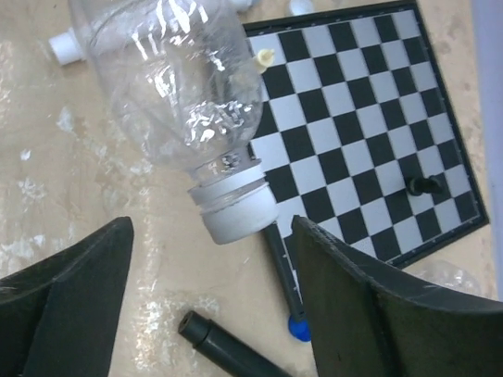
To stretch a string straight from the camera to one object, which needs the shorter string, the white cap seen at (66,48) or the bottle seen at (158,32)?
the bottle
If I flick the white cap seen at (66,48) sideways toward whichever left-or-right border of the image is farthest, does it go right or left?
right
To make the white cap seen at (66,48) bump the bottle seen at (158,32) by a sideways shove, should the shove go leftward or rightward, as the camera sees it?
rightward
